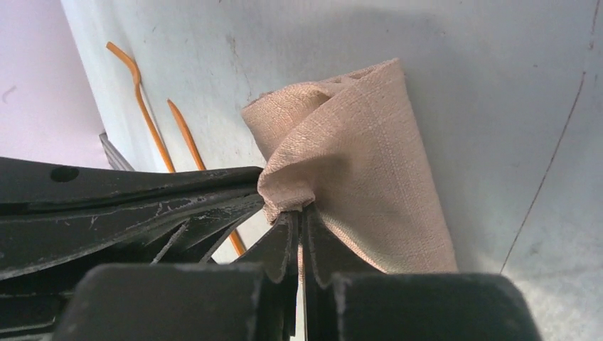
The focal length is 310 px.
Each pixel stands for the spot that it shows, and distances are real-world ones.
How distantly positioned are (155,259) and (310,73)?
4.42 inches

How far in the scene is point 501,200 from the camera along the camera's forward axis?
0.104 meters

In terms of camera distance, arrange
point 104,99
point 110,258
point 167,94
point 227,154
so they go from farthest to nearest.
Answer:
point 104,99, point 167,94, point 227,154, point 110,258

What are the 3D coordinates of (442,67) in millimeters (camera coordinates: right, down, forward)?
(47, -35, 102)

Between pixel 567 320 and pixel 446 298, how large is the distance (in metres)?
0.110

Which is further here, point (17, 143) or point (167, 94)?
point (17, 143)

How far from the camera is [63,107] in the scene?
2.032 ft

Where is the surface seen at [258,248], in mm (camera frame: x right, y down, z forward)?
(-13, 22, 88)

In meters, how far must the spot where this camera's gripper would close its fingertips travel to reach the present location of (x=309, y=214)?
0.031

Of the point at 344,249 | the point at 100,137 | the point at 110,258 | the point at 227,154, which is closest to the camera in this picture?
the point at 344,249

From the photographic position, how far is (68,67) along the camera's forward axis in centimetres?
59.8

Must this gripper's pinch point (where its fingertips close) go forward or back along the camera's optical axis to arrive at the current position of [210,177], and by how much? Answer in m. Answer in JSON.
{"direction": "back", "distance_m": 0.022}

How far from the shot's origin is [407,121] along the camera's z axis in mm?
107

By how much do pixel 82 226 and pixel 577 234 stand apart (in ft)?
0.545

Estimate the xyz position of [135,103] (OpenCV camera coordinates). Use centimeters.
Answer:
(-21.3, -8.5, 38.5)

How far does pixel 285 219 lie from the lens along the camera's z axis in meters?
0.114

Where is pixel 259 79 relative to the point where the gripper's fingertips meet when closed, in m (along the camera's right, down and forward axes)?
(-0.025, -0.071, 0.030)

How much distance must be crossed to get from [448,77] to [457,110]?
0.038ft

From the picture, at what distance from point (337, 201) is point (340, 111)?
3.9 cm

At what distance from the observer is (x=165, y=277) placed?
32 millimetres

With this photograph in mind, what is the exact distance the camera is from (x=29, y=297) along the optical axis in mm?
116

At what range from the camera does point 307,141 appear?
110mm

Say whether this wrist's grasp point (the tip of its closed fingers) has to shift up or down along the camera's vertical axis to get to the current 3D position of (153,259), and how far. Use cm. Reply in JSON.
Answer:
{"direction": "down", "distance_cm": 2.3}

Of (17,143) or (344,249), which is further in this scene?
(17,143)

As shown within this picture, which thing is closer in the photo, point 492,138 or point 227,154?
point 492,138

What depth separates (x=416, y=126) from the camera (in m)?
0.111

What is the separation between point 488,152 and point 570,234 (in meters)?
0.034
